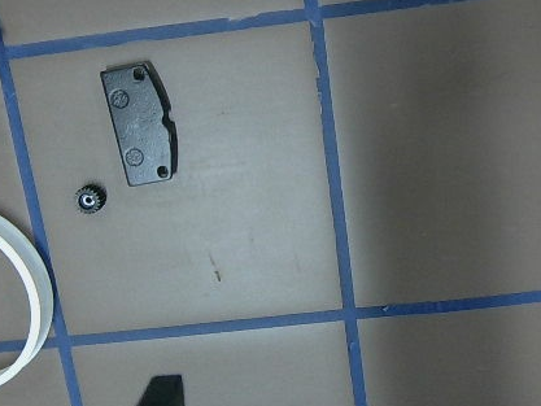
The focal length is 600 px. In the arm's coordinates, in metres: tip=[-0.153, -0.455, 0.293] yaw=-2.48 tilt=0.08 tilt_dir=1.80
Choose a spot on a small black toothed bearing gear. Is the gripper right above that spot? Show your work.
Small black toothed bearing gear: pixel (90, 197)
Spot straight below the gripper: (348, 170)
Offset right in the image ~ -0.202 m
Offset up in the image ~ -0.017 m
Image right, in the arm's axes = (cos(yaw), sin(yaw)) = (cos(-2.48), sin(-2.48)) = (-0.789, -0.614)
Image up, in the arm's axes = (-sin(yaw), cos(yaw)) = (0.614, -0.789)
Move = offset right * image right + offset up * image up = -0.202 * (-0.789, -0.614) + (-0.017) * (0.614, -0.789) = (0.149, 0.137) m
New position = tip + move = (-0.153, -0.455) + (0.149, 0.137) = (-0.004, -0.318) m
Length of the move = sqrt(0.149**2 + 0.137**2) = 0.202 m
Lined up (within 0.02 m)? 0.202 >= 0.02, so no
